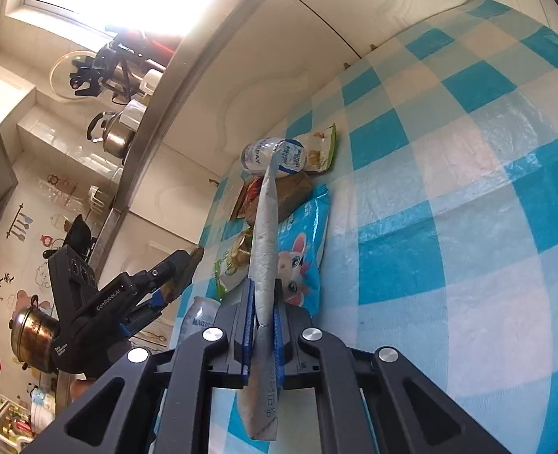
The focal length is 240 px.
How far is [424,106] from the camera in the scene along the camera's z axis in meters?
0.161

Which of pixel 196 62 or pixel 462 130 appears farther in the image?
pixel 196 62

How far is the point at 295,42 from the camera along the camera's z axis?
0.278m

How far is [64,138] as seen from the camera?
0.806 m

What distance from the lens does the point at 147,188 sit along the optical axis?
63.4 cm

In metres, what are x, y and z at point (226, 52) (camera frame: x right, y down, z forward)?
(-0.076, -0.268, 0.298)

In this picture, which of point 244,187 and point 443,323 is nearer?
point 443,323

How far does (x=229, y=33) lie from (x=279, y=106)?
154mm

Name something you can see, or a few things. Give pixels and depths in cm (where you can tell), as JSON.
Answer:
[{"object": "small white bottle", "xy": [196, 320]}, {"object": "flat white plastic packet", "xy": [265, 240], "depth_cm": 11.4}, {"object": "green snack bag", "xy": [233, 264], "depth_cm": 23.6}, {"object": "blue bunny packet", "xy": [301, 256], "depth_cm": 18.0}]

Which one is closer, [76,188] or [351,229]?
[351,229]

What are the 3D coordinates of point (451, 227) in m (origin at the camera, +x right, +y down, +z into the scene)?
(0.097, 0.001, 0.112)

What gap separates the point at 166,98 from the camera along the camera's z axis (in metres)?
0.354

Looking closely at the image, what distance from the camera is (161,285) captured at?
20.3 cm

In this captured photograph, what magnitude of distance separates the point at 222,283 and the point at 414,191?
0.200m

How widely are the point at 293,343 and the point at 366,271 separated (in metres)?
0.089

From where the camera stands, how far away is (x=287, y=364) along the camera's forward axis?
66 millimetres

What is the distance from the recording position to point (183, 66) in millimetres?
299

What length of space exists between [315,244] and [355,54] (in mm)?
296
